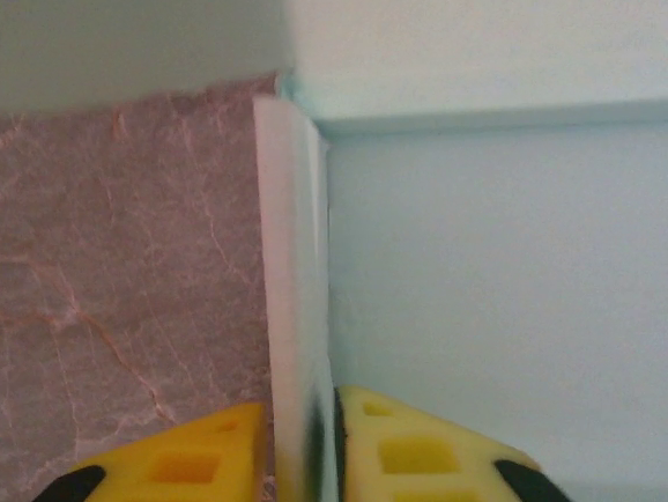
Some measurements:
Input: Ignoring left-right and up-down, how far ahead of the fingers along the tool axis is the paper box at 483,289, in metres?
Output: Approx. 0.022 metres
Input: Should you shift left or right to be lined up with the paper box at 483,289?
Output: Right
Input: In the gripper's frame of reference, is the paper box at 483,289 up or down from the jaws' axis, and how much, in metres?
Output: Up: 0.017 metres
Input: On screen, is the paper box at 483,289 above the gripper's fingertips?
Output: Yes
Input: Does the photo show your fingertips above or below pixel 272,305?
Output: Below
